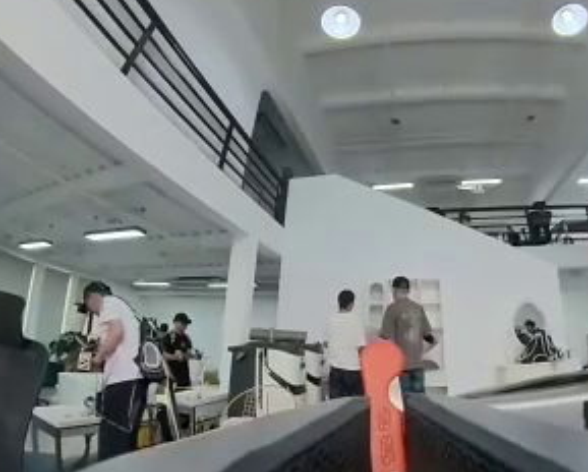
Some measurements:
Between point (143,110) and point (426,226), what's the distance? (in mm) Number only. 3471
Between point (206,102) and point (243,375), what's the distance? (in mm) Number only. 2994
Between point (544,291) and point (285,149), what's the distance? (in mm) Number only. 5722
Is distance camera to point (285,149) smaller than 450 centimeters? no
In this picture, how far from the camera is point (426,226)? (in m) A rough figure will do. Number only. 3.91
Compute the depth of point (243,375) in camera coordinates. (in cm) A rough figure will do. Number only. 275
